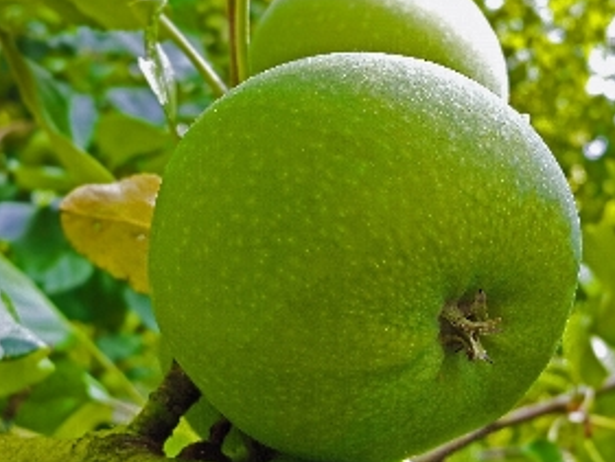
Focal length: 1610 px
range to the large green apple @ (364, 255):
9.7 inches
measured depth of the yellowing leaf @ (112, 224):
13.3 inches
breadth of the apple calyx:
0.4 inches
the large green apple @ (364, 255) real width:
2.6 inches
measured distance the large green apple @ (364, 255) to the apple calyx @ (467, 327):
0.9 inches
